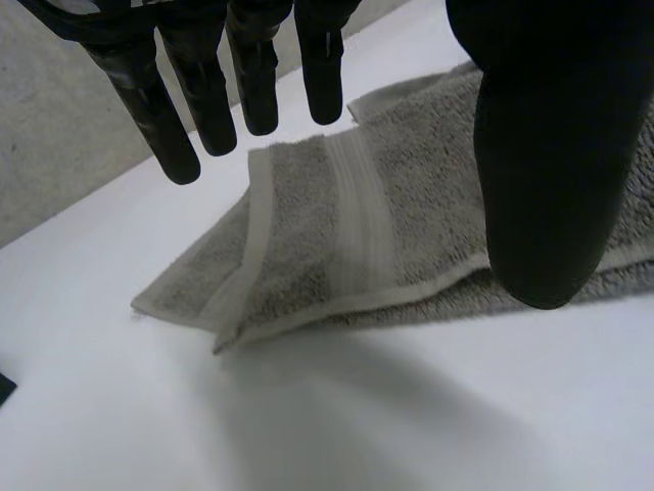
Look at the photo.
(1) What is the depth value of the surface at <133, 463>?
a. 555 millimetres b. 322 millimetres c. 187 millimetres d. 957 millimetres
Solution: c.
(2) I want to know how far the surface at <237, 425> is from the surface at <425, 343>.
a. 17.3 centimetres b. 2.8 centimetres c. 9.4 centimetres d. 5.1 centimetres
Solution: c.
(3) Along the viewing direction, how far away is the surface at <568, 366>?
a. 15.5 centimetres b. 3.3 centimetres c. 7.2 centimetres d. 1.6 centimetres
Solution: a.
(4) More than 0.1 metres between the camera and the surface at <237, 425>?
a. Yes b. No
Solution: a.
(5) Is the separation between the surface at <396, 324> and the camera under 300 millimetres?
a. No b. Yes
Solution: b.
